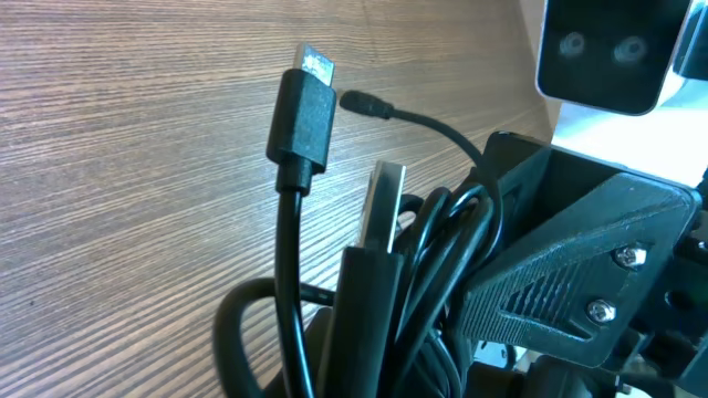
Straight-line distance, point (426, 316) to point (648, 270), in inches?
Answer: Roughly 3.1 inches.
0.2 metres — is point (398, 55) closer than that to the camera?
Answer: no
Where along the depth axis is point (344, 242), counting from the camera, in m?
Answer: Close to 0.346 metres.
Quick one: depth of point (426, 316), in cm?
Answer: Maybe 8.5 centimetres.
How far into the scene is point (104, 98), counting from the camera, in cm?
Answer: 22.8 centimetres or so.
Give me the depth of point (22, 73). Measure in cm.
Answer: I'd say 20.4 centimetres.
